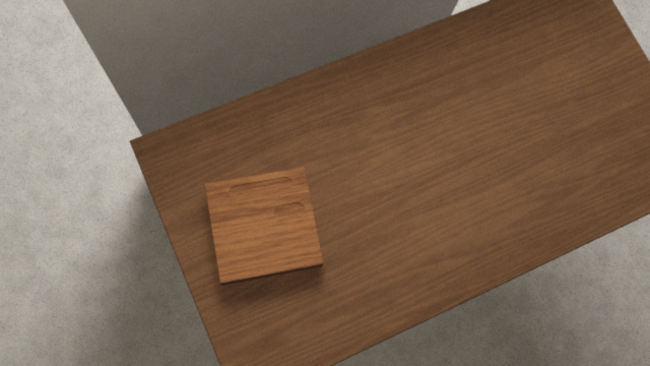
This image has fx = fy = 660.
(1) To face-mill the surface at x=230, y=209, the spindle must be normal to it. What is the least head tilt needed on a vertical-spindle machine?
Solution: 0 degrees
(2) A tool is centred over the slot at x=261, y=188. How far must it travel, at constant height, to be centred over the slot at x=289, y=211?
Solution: 6 centimeters
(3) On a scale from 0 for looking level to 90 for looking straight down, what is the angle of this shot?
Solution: 75 degrees
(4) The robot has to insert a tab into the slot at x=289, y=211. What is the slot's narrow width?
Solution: 3 centimeters
